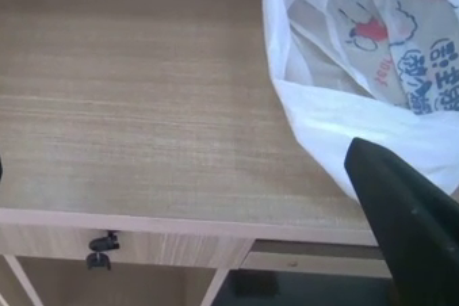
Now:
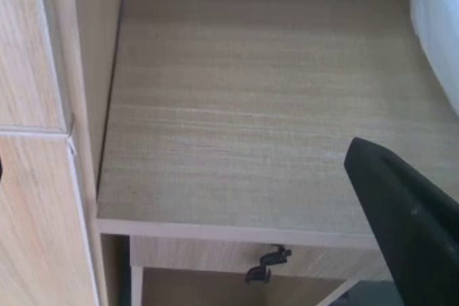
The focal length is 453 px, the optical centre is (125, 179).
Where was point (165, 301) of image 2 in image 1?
[87, 294]
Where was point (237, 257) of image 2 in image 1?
[81, 243]
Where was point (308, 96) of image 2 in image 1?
[153, 85]
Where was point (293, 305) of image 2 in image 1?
[195, 296]
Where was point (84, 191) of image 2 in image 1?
out of view
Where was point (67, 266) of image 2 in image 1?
out of view
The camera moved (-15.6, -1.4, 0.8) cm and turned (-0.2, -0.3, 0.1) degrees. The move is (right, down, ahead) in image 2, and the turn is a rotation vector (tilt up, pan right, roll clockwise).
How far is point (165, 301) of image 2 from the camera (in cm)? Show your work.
Match in image 1: (87, 294)
Lens distortion: small
With the camera's turn undone = (87, 294) rotated by (0.2, 0.3, -0.1) degrees = (90, 292)
Shift in x = 90 − 165 = -75 px
Pixels from centre = 90 − 125 = -35 px
Depth = (focal length × move right − pixels from centre × move ahead) ÷ shift = (453 × (-15.6) − (-35) × 0.8) ÷ (-75) = (-7066.8 − (-28)) ÷ (-75) = -7038.8 ÷ (-75) = 93.9 cm
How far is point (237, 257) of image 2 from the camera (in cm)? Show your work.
Match in image 1: (81, 243)
Lens distortion: small
With the camera's turn undone = (81, 243) rotated by (0.2, 0.3, -0.1) degrees = (84, 241)
Shift in x = 84 − 237 = -153 px
Pixels from centre = 84 − 125 = -41 px
Depth = (focal length × move right − pixels from centre × move ahead) ÷ shift = (453 × (-15.6) − (-41) × 0.8) ÷ (-153) = (-7066.8 − (-32.8)) ÷ (-153) = -7034 ÷ (-153) = 46.0 cm
